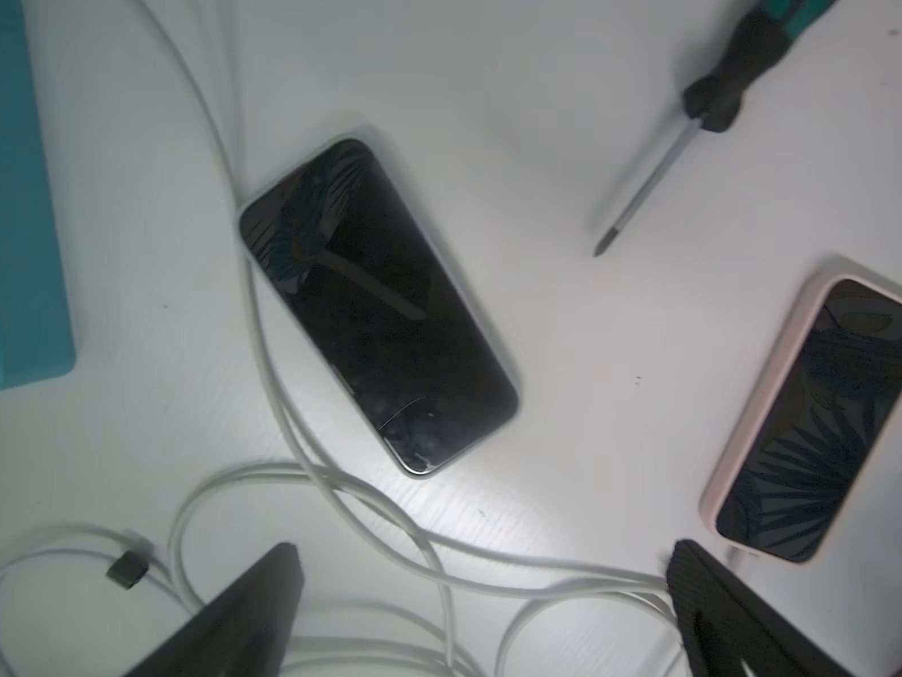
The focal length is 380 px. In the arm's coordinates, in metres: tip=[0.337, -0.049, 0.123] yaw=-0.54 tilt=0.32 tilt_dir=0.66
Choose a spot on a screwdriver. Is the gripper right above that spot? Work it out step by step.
Screwdriver: at (766, 32)
Spot straight below the gripper: (460, 411)
Gap right in the image ~ 0.129 m
Gap up in the image ~ 0.157 m
Image right, in the arm's axes = (cos(yaw), sin(yaw)) = (cos(-0.54), sin(-0.54)) = (0.858, -0.514)
Image up, in the arm's axes = (-sin(yaw), cos(yaw)) = (0.514, 0.858)
Move = gap right * image right + gap up * image up = 0.129 * (0.858, -0.514) + 0.157 * (0.514, 0.858) = (0.191, 0.068) m
New position = tip + move = (0.337, -0.049) + (0.191, 0.068) = (0.528, 0.019) m
Length of the move = sqrt(0.191**2 + 0.068**2) = 0.203 m
Lined up (within 0.02 m)? 0.203 >= 0.02, so no
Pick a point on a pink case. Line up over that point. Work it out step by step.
Pink case: at (815, 290)
Spot straight below the gripper: (460, 411)
Gap right in the image ~ 0.189 m
Gap up in the image ~ 0.055 m
Image right, in the arm's axes = (cos(yaw), sin(yaw)) = (cos(-0.54), sin(-0.54)) = (0.858, -0.514)
Image up, in the arm's axes = (-sin(yaw), cos(yaw)) = (0.514, 0.858)
Move = gap right * image right + gap up * image up = 0.189 * (0.858, -0.514) + 0.055 * (0.514, 0.858) = (0.190, -0.050) m
New position = tip + move = (0.337, -0.049) + (0.190, -0.050) = (0.527, -0.099) m
Length of the move = sqrt(0.190**2 + (-0.050)**2) = 0.196 m
Lined up before the move (within 0.02 m)? 0.196 >= 0.02, so no
